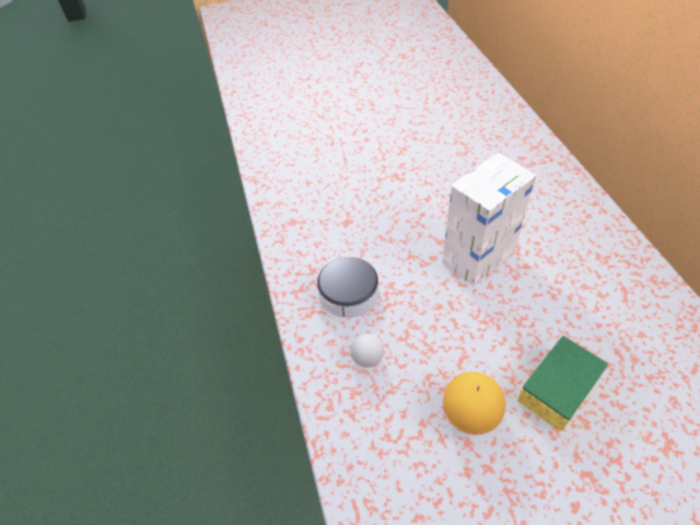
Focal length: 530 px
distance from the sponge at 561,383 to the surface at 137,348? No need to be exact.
1435 millimetres

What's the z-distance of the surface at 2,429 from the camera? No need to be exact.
1546 millimetres

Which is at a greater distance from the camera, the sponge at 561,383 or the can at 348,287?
the can

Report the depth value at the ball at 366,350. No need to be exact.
646 millimetres

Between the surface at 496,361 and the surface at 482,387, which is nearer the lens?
the surface at 482,387

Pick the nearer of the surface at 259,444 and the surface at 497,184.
the surface at 497,184

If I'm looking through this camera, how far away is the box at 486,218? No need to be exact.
636 millimetres

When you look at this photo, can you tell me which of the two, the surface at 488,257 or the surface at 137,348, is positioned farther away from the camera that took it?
the surface at 137,348

